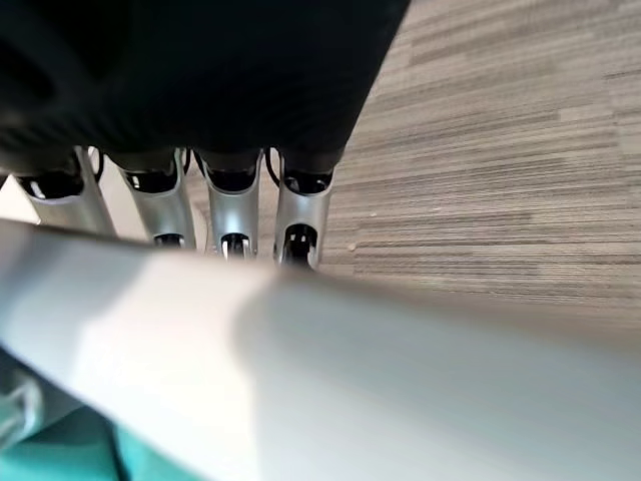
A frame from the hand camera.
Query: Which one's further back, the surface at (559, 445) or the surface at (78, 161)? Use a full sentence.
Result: Depth comparison of the surface at (559, 445) and the surface at (78, 161): the farther is the surface at (78, 161).
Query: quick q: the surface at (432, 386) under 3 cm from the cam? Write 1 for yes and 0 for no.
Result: 0
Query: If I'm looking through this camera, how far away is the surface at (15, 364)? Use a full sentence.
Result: The camera sees the surface at (15, 364) at a depth of 6.9 cm.
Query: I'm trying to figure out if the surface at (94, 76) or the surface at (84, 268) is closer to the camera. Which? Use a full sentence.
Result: Checking the surface at (94, 76) against the surface at (84, 268), the one with less depth is the surface at (94, 76).
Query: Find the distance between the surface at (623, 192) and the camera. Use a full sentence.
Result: As far as I can tell, the surface at (623, 192) is 45.7 cm from the camera.
